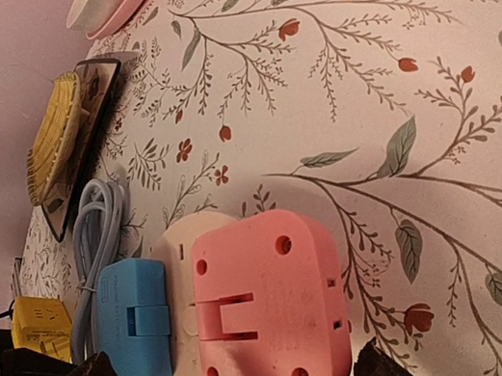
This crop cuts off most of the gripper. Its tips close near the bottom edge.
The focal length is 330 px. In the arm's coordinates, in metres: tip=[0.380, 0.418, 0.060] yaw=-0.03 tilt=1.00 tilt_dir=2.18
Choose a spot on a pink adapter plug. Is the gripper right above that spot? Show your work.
Pink adapter plug: at (274, 311)
Spot straight below the gripper: (251, 367)
Gap right in the image ≈ 0.010 m
Gap up in the image ≈ 0.019 m
Image right, in the arm's axes = (cos(yaw), sin(yaw)) = (cos(-0.03), sin(-0.03)) = (1.000, -0.030)
Image up, in the arm's axes = (-sin(yaw), cos(yaw)) = (0.030, 1.000)
Move = gap right × image right + gap up × image up = 0.010 × (1.000, -0.030) + 0.019 × (0.030, 1.000) = (0.011, 0.019) m
Target = tip + move = (0.380, 0.418) + (0.011, 0.019) = (0.391, 0.437) m
Length of the move = √(0.011² + 0.019²) = 0.022 m
Lined up (within 0.02 m)? 0.022 ≥ 0.02, so no
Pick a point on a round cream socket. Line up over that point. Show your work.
Round cream socket: at (173, 254)
Spot straight below the gripper: (251, 367)
Gap right in the image ≈ -0.059 m
Gap up in the image ≈ 0.046 m
Image right, in the arm's axes = (cos(yaw), sin(yaw)) = (cos(-0.03), sin(-0.03)) = (1.000, -0.030)
Image up, in the arm's axes = (-sin(yaw), cos(yaw)) = (0.030, 1.000)
Move = gap right × image right + gap up × image up = -0.059 × (1.000, -0.030) + 0.046 × (0.030, 1.000) = (-0.058, 0.048) m
Target = tip + move = (0.380, 0.418) + (-0.058, 0.048) = (0.322, 0.466) m
Length of the move = √((-0.058)² + 0.048²) = 0.075 m
Lined up to begin with (within 0.02 m)? 0.075 ≥ 0.02, so no
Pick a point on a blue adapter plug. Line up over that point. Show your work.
Blue adapter plug: at (135, 316)
Spot straight below the gripper: (251, 367)
Gap right in the image ≈ -0.072 m
Gap up in the image ≈ 0.015 m
Image right, in the arm's axes = (cos(yaw), sin(yaw)) = (cos(-0.03), sin(-0.03)) = (1.000, -0.030)
Image up, in the arm's axes = (-sin(yaw), cos(yaw)) = (0.030, 1.000)
Move = gap right × image right + gap up × image up = -0.072 × (1.000, -0.030) + 0.015 × (0.030, 1.000) = (-0.072, 0.017) m
Target = tip + move = (0.380, 0.418) + (-0.072, 0.017) = (0.308, 0.435) m
Length of the move = √((-0.072)² + 0.017²) = 0.074 m
Lined up to begin with (within 0.02 m)? 0.074 ≥ 0.02, so no
